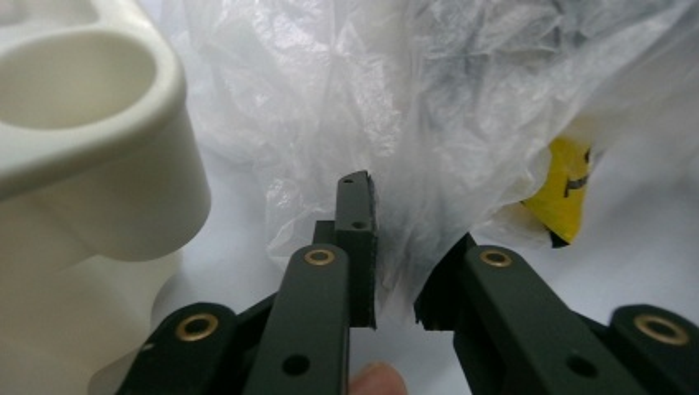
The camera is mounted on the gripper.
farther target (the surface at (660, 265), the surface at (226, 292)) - The surface at (660, 265).
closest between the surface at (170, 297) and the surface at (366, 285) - The surface at (366, 285).
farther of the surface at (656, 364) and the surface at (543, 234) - The surface at (543, 234).
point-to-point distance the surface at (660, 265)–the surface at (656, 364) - 5 in.
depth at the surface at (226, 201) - 5 in.
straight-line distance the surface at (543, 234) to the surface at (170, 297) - 5 in.
